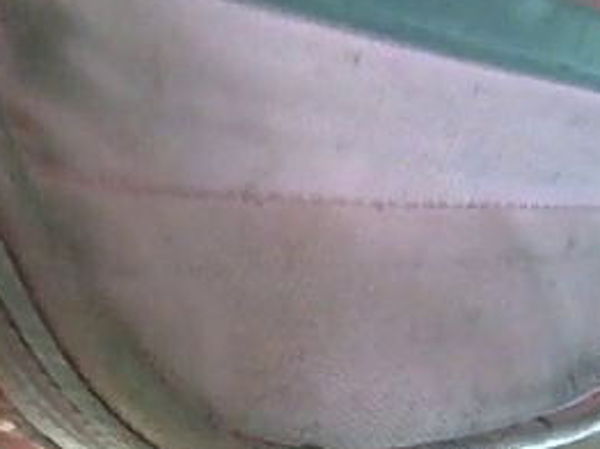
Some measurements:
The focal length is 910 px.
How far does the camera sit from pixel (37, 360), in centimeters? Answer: 8.3 cm.
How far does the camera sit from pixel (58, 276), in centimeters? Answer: 8.3 cm.
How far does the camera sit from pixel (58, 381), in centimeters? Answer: 8.4 cm.
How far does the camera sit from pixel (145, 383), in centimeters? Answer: 9.1 cm.
